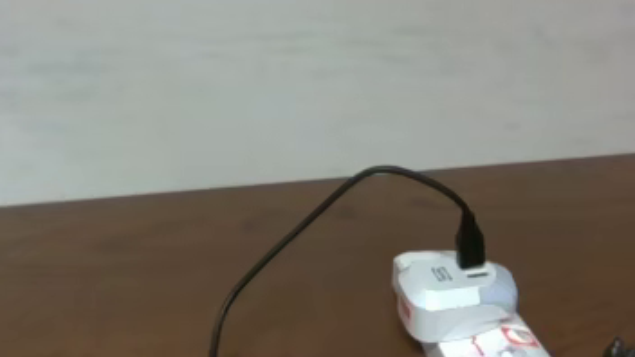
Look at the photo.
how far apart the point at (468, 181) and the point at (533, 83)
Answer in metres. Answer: Close to 0.123 metres.
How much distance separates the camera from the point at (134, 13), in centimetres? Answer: Around 55.0 centimetres.
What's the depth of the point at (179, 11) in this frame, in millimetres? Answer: I'd say 555 millimetres.
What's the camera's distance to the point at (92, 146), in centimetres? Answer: That's 59.2 centimetres.
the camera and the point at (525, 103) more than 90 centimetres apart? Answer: No
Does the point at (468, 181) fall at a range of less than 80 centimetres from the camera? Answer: Yes
